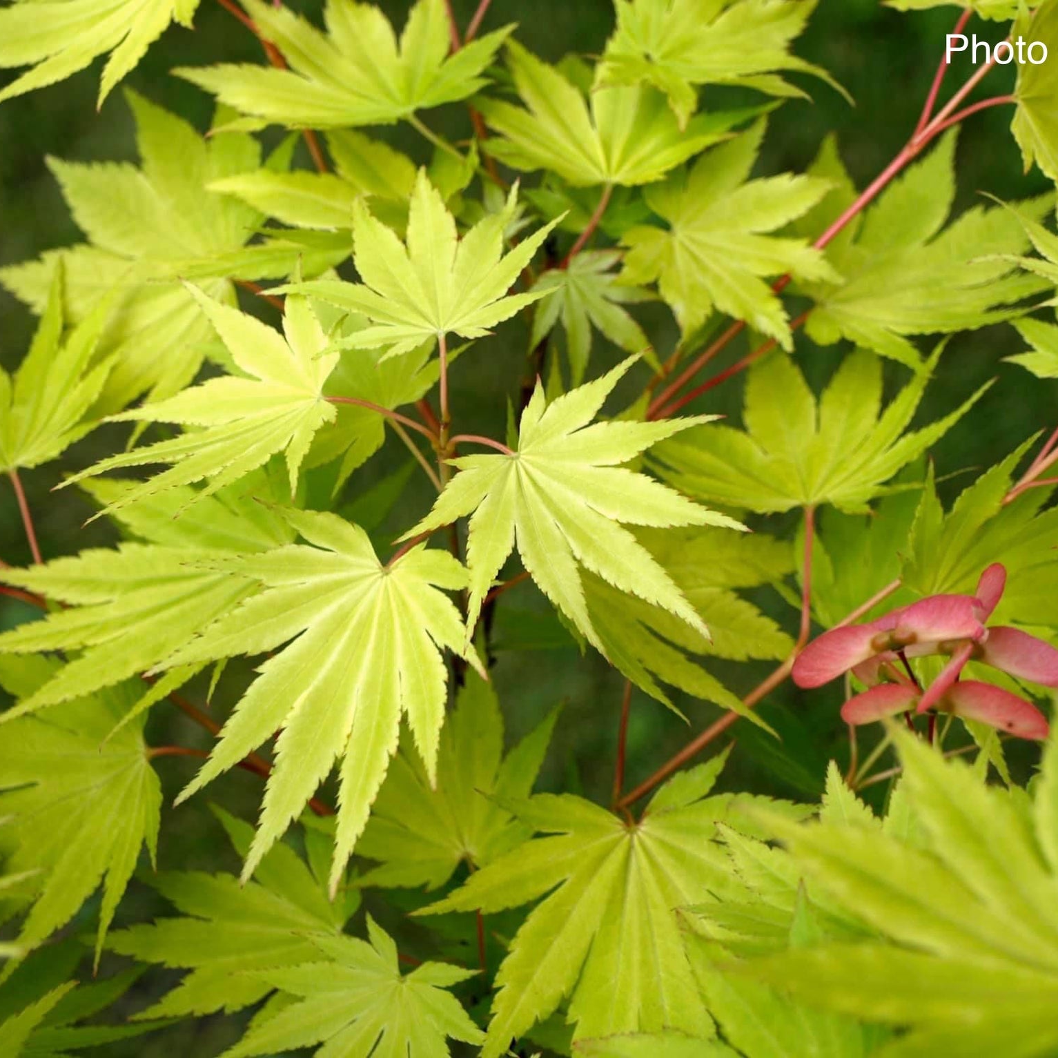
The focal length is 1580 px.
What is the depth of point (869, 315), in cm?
27.7
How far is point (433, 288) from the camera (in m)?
0.229
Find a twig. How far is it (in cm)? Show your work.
Position in the image: (25, 514)
Edges: (12, 467), (38, 564)
Size in pixels = √((38 − 12)² + (564 − 467)²) = 100 px
Physical size ≈ 1.7 cm
Depth = focal length × physical size / size in pixels = 1580 × 1.7 / 100 = 26.9 cm
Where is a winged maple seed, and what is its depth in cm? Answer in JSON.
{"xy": [944, 639], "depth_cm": 20.2}
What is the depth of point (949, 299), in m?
0.275
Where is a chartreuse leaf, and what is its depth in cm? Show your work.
Position in the image: (333, 669)
Edges: (249, 875), (367, 536)
Size in pixels = √((367 − 249)² + (875 − 536)²) = 359 px
Physical size ≈ 4.9 cm
Depth = focal length × physical size / size in pixels = 1580 × 4.9 / 359 = 21.6 cm
